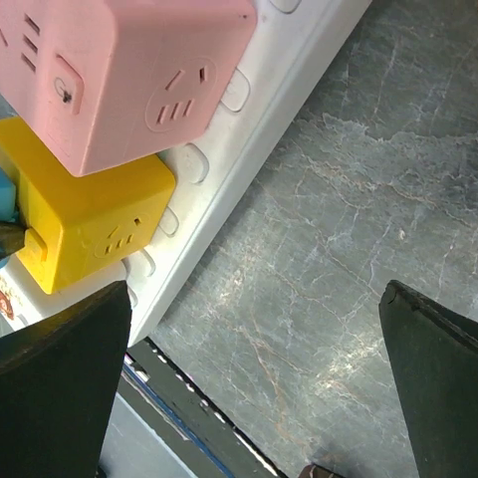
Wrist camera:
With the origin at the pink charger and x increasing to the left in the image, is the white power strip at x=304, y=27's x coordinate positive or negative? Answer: negative
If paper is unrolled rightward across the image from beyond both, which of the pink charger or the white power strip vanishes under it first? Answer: the pink charger
